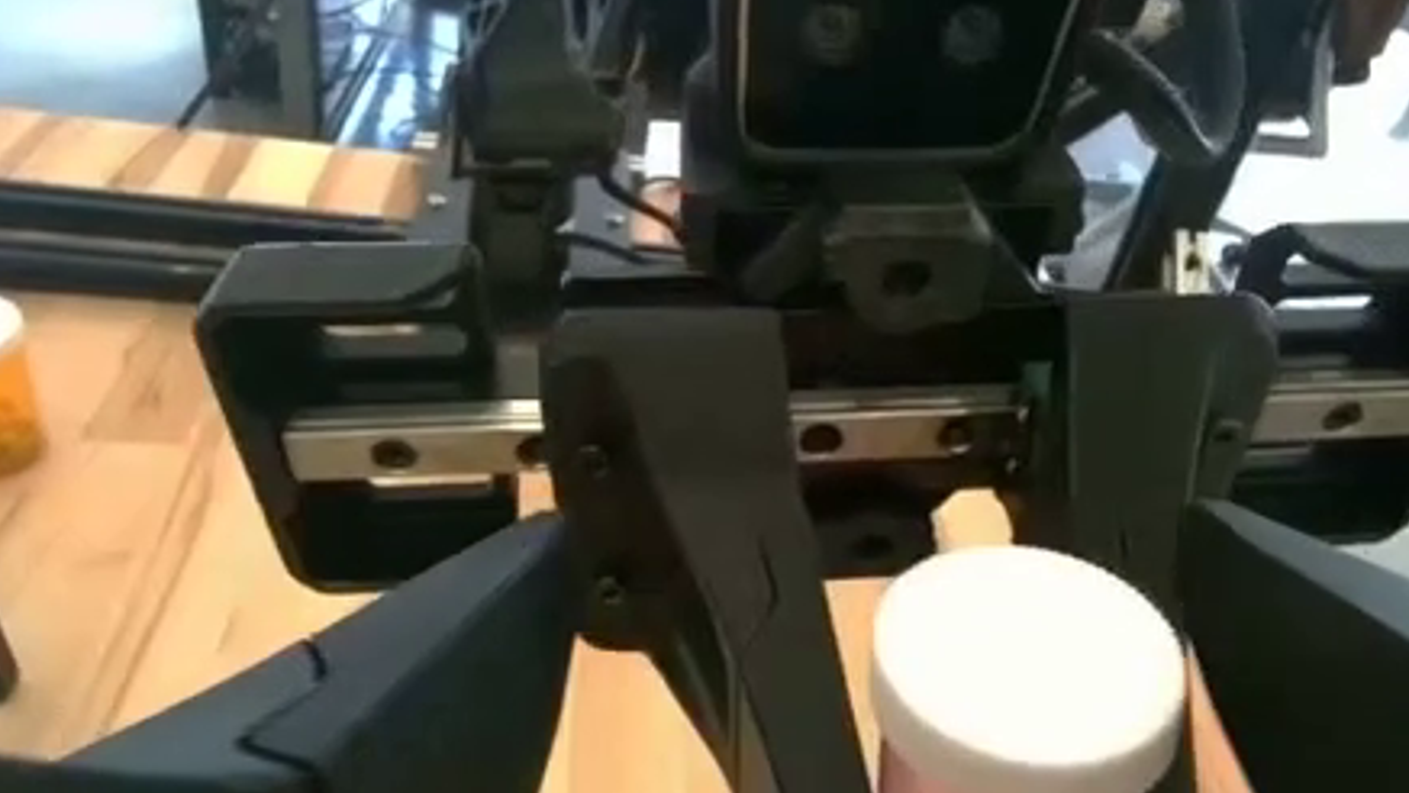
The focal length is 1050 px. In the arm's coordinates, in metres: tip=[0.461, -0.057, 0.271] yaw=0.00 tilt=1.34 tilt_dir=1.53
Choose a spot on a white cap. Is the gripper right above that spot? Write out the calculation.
White cap: at (1023, 649)
Spot straight below the gripper: (864, 595)
Gap right in the image ~ 0.008 m
Gap up in the image ~ -0.022 m
Image right, in the arm's axes = (cos(yaw), sin(yaw)) = (cos(0.00), sin(0.00)) = (1.000, 0.000)
Image up, in the arm's axes = (-sin(yaw), cos(yaw)) = (0.000, 1.000)
Move = gap right * image right + gap up * image up = 0.008 * (1.000, 0.000) + (-0.022) * (0.000, 1.000) = (0.008, -0.022) m
Goal = tip + move = (0.461, -0.057) + (0.008, -0.022) = (0.469, -0.079) m
Length of the move = sqrt(0.008**2 + (-0.022)**2) = 0.023 m
Lined up (within 0.02 m)? 0.023 >= 0.02, so no
